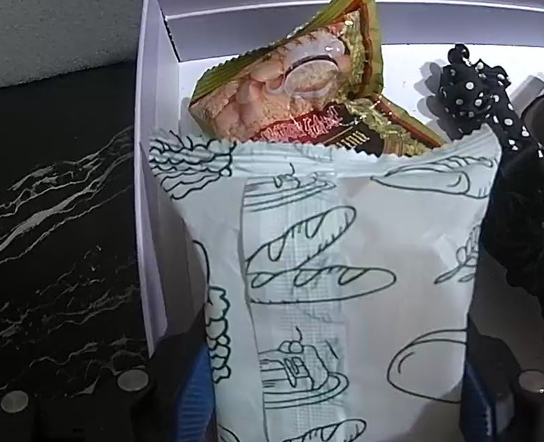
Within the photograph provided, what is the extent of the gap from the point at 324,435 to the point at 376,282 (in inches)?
1.53

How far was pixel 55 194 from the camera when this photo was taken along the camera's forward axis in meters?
0.20

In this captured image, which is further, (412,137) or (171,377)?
(412,137)

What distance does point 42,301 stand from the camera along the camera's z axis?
18.8cm

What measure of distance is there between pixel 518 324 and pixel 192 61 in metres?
0.20

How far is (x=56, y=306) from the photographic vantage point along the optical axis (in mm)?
187

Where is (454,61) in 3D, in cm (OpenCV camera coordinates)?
(8.5, -7.5, 17.9)

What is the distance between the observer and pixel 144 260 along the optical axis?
4.73 inches

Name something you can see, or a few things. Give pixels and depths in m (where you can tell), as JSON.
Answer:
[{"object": "white box", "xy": [153, 123]}, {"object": "white bread-print snack bag", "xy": [340, 289], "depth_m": 0.089}, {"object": "green-gold snack packet", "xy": [312, 81], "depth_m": 0.147}]

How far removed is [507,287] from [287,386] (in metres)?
0.14

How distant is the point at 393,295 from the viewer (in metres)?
0.09

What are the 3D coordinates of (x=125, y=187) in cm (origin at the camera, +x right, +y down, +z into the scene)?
(-7.1, -1.5, 19.7)

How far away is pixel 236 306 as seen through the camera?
3.67 inches

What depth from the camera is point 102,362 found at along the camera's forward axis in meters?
0.18

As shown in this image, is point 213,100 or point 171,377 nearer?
point 171,377

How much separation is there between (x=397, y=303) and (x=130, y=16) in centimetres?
17.3

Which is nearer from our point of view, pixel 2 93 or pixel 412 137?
pixel 412 137

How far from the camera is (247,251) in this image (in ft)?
0.30
